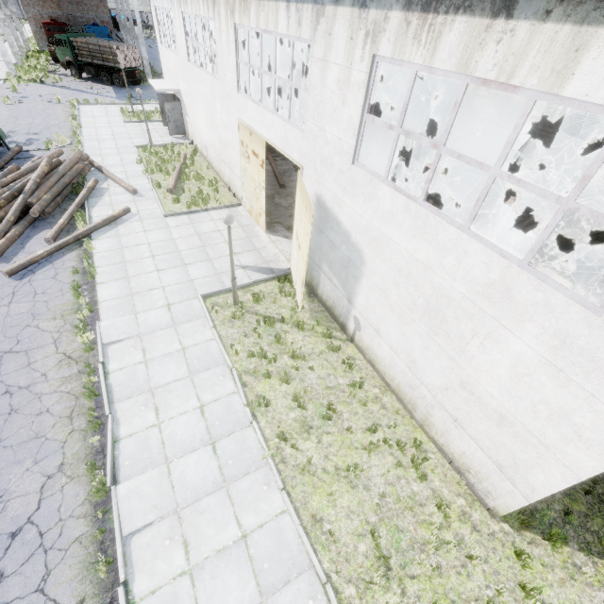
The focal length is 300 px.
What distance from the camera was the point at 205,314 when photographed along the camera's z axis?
9969mm

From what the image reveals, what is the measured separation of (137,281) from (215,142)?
33.0 feet

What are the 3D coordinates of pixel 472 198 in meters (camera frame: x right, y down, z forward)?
(8.55, -5.19, 15.16)

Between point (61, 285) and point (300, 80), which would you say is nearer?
point (61, 285)

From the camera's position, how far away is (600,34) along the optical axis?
128 inches

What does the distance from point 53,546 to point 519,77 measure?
1062 centimetres

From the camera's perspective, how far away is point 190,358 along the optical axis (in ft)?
28.6

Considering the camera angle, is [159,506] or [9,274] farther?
[9,274]

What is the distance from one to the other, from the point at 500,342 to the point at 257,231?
434 inches

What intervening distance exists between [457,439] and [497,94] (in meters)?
21.2

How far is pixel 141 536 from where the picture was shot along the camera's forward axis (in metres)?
5.75

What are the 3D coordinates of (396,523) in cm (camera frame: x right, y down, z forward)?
(197, 459, 626)

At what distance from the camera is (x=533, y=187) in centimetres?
422

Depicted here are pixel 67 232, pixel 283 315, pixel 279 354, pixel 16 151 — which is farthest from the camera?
pixel 16 151

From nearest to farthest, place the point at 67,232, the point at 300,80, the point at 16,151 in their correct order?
1. the point at 67,232
2. the point at 16,151
3. the point at 300,80

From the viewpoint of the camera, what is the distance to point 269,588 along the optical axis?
212 inches

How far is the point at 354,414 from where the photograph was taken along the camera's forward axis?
790 cm

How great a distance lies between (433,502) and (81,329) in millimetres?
9947

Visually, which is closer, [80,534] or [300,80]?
[80,534]

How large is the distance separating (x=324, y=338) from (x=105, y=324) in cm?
675

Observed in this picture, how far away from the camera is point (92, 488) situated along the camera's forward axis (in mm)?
5980

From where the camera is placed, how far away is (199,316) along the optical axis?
9.89 m

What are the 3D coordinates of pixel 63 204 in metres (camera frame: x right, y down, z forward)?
(-11.21, -4.60, 14.21)
